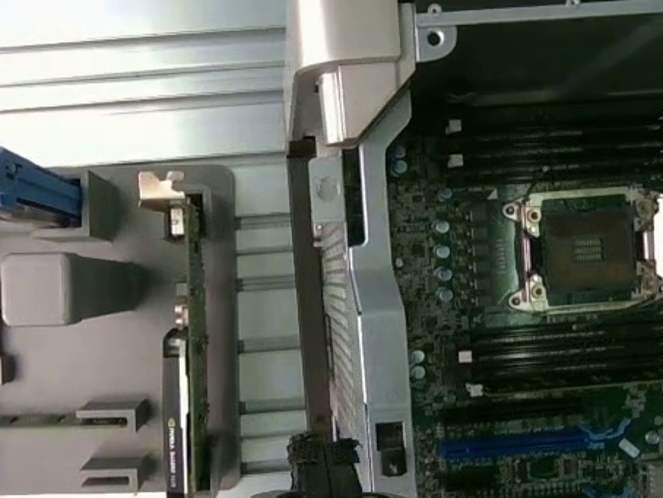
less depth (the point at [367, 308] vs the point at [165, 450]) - the point at [367, 308]
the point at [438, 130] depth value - 0.359 metres
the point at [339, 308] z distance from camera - 0.268 metres
